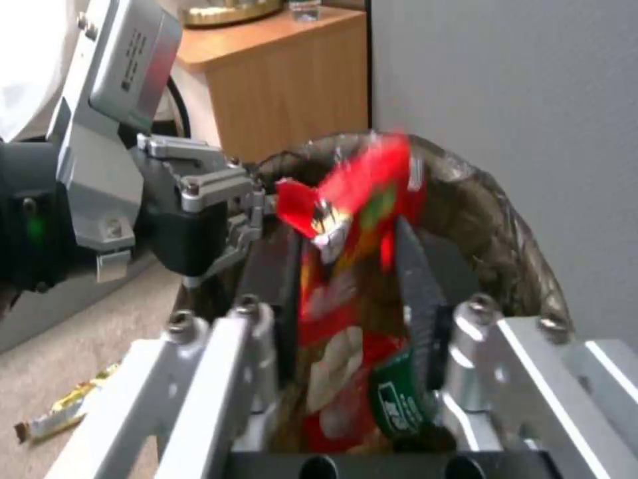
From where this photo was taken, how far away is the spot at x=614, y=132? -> Approximately 13.0 in.
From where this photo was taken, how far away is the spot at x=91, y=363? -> Approximately 28.2 in.
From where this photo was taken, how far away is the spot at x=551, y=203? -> Approximately 16.1 in.
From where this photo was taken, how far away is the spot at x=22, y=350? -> Approximately 29.8 in.
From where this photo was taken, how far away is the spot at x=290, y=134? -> Approximately 22.8 in.
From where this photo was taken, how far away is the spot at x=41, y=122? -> Approximately 25.2 in.
